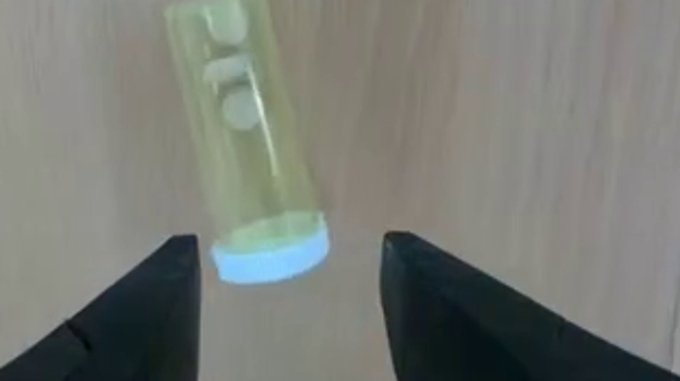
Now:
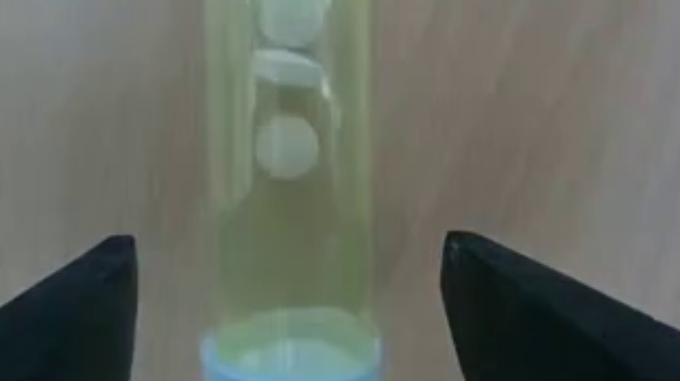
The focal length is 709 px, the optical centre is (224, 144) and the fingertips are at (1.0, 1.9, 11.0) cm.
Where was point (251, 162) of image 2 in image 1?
[220, 127]
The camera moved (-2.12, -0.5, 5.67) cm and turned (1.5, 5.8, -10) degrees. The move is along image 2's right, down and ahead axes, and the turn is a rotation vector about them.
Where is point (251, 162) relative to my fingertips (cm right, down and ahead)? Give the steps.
Same point in image 1: (220, 127)
Lens distortion: small
Without the rotation = (220, 127) rotated by (-1.5, -5.8, 10) degrees = (150, 139)
Shift in x = 150 − 251 = -101 px
Pixels from centre = 150 − 224 = -74 px
Depth = (focal length × move right − pixels from centre × move ahead) ÷ shift = (709 × (-2.12) − (-74) × 5.67) ÷ (-101) = (-1503.08 − (-419.58)) ÷ (-101) = -1083.5 ÷ (-101) = 10.7 cm
Right of the camera = (x − centre x) × depth ÷ focal length = (251 − 224) × 10.7 ÷ 709 = 0.4 cm
Down from the camera = (y − centre y) × depth ÷ focal length = (162 − 144) × 10.7 ÷ 709 = 0.3 cm
From the fingertips = (right, down, depth) − fingertips = (0.4, 0.3, 10.7) − (1.0, 1.9, 11.0) = (-0.6, -1.6, -0.3) cm
Between the fingers? maybe
